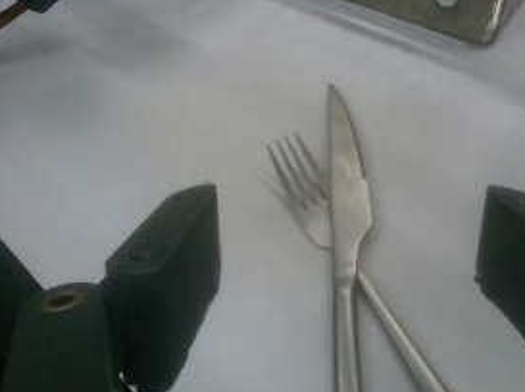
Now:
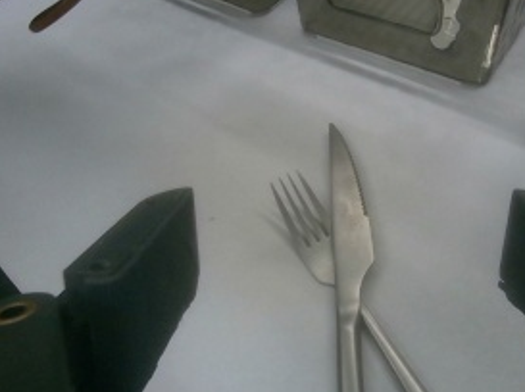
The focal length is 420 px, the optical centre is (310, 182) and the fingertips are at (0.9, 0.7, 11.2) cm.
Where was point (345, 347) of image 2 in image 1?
[341, 310]
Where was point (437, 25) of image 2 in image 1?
out of view
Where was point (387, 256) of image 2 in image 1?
[385, 220]
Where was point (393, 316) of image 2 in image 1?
[389, 279]
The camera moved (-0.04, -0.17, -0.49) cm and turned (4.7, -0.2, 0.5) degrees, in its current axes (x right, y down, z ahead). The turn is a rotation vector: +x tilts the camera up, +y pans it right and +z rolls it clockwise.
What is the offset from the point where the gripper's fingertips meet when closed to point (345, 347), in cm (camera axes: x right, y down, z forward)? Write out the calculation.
Same point in image 1: (341, 310)
Lens distortion: small
Without the rotation = (341, 310) rotated by (-4.7, 0.2, -0.5) degrees = (345, 348)
Parallax in y = 348 - 347 = 1 px, too small to triangulate
Depth by eye ≈ 18.8 cm
Right of the camera = (x - centre x) * depth / focal length = (345 - 310) * 18.8 / 420 = 1.6 cm
Down from the camera = (y - centre y) * depth / focal length = (347 - 182) * 18.8 / 420 = 7.4 cm
Offset = (right, down, depth) - fingertips = (1.6, 7.4, 18.8) - (0.9, 0.7, 11.2) = (0.7, 6.7, 7.6) cm
Between the fingers? no
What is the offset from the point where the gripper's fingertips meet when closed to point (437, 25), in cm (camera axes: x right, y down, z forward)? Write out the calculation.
Same point in image 1: out of view, so can't triangulate
Depth by eye ≈ 25.2 cm
Right of the camera = (x - centre x) * depth / focal length = (437 - 310) * 25.2 / 420 = 7.6 cm
Down from the camera = (y - centre y) * depth / focal length = (25 - 182) * 25.2 / 420 = -9.4 cm
Offset = (right, down, depth) - fingertips = (7.6, -9.4, 25.2) - (0.9, 0.7, 11.2) = (6.7, -10.1, 14.0) cm
Between the fingers? no
